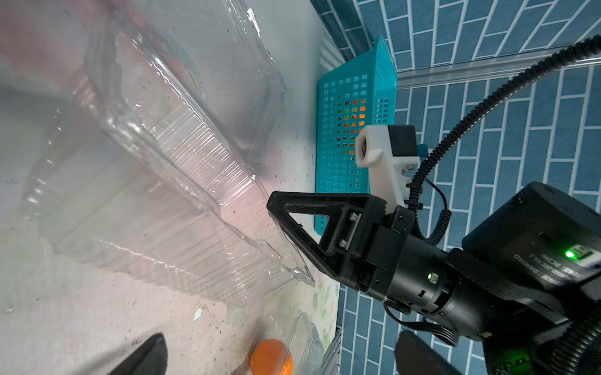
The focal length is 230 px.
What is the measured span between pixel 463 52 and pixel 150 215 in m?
0.703

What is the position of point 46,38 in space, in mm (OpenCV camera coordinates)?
(-139, -76, 121)

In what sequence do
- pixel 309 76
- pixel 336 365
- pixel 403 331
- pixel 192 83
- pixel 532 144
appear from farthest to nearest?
pixel 336 365, pixel 532 144, pixel 309 76, pixel 192 83, pixel 403 331

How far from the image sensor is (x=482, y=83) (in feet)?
2.102

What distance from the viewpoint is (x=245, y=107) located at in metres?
0.271

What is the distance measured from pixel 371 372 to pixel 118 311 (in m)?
0.824

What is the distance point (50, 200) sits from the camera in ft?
0.404

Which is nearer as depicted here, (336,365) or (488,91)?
(488,91)

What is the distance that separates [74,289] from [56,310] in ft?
0.042

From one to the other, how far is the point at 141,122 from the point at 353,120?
31.6cm

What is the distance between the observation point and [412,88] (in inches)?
27.94

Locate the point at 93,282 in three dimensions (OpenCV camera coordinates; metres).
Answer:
(-0.140, 0.060, 0.143)

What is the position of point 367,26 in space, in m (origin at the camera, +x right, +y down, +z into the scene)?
(0.132, -0.304, 0.507)

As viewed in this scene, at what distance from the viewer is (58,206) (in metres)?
0.127

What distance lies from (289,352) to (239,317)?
8.2cm

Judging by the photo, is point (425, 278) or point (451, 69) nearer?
point (425, 278)

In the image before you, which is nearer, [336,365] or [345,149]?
[345,149]

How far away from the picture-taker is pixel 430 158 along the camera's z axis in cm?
19.9

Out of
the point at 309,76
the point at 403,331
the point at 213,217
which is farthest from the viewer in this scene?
the point at 309,76

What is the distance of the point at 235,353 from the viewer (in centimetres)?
28.3

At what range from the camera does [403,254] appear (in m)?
0.167

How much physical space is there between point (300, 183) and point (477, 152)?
0.508m

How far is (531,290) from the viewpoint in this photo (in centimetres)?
14.0
